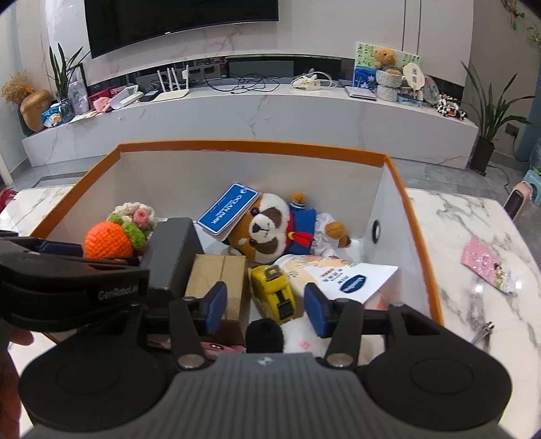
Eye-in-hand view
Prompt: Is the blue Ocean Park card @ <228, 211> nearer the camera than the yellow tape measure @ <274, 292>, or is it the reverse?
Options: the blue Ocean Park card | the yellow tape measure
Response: the yellow tape measure

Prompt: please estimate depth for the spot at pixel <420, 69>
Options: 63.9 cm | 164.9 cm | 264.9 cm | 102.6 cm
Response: 102.6 cm

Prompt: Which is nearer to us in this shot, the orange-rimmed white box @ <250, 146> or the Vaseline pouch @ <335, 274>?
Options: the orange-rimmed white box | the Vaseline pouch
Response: the Vaseline pouch

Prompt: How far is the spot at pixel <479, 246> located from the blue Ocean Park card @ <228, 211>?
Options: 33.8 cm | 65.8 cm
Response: 33.8 cm

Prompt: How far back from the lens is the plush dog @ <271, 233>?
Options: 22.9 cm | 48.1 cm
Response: 22.9 cm

